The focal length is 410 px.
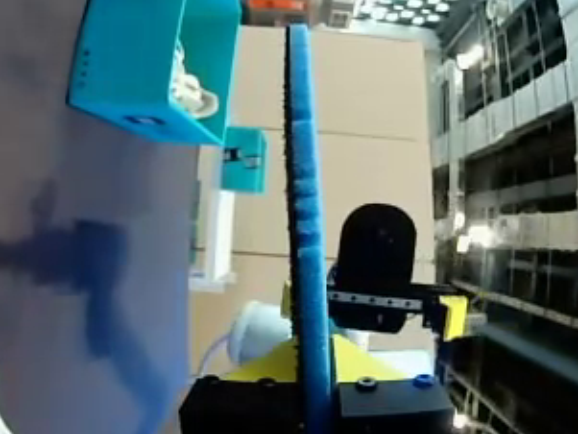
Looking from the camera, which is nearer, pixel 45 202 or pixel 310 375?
pixel 310 375

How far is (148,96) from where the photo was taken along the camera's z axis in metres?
0.43

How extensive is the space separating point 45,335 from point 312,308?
46.3 cm

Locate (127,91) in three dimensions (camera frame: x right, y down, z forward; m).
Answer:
(-0.190, -0.142, 0.430)

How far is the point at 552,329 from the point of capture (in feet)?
14.76

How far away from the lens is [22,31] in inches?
12.49

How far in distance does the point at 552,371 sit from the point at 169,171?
5.11 metres

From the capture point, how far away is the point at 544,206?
488.0cm

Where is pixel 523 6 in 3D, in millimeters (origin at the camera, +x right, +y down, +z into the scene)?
(3759, -3361, 5118)

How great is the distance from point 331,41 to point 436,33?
19.378 feet

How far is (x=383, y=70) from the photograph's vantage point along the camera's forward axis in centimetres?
259.4

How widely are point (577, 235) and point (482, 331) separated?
2.41 m

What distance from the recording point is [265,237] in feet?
7.86

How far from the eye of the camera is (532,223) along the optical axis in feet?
16.16

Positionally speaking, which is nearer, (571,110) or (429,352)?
(429,352)

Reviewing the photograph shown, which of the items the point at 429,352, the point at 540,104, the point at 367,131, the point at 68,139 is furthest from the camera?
the point at 540,104

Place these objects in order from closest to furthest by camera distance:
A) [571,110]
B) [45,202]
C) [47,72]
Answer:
[47,72], [45,202], [571,110]

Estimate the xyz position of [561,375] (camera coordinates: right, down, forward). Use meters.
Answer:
(3.166, 1.980, 3.772)

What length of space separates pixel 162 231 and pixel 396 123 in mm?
2024

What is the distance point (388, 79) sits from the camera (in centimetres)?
258.0

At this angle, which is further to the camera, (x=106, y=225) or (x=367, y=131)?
(x=367, y=131)

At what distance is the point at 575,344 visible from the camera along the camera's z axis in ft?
13.27

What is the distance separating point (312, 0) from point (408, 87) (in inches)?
73.72
